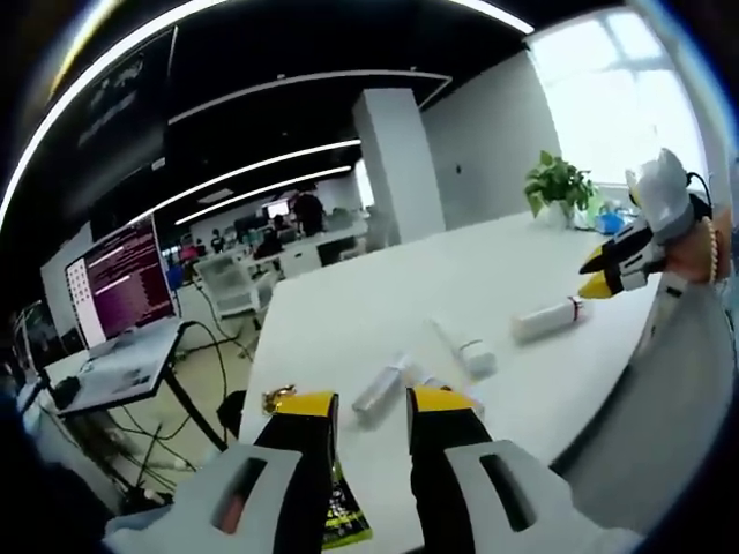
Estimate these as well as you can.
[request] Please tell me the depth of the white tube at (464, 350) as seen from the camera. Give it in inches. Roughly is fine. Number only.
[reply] 13
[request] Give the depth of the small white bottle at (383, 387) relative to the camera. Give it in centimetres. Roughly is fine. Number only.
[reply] 29
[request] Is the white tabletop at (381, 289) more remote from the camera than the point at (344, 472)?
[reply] yes
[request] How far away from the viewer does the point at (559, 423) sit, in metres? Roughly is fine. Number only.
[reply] 0.17
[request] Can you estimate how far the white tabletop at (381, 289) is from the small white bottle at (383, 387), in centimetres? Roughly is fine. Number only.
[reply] 45
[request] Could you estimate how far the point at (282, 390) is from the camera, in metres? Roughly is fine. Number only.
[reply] 0.36
